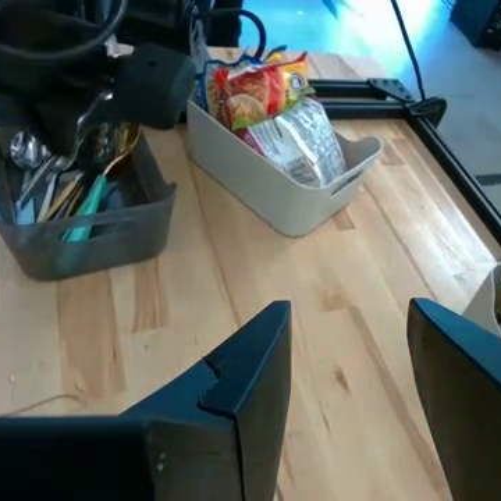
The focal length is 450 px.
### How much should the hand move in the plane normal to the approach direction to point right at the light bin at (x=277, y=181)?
1.9 inches left, 1.5 inches down.

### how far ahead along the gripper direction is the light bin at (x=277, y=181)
13.3 inches.

